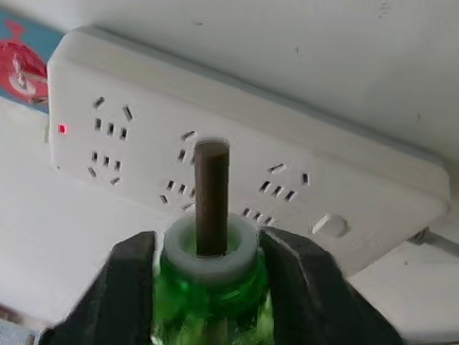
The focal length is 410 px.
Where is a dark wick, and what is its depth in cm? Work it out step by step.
Pixel: (210, 195)
Edges: (211, 139), (211, 255)
Size in pixels = 255 − 139 = 116 px
True size ≈ 2.5 cm
Distance = focal length × true size ÷ size in pixels = 410 × 2.5 ÷ 116 = 8.8 cm
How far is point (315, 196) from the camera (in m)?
0.189
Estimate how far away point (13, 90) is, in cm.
23.1
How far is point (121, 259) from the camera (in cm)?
8.3
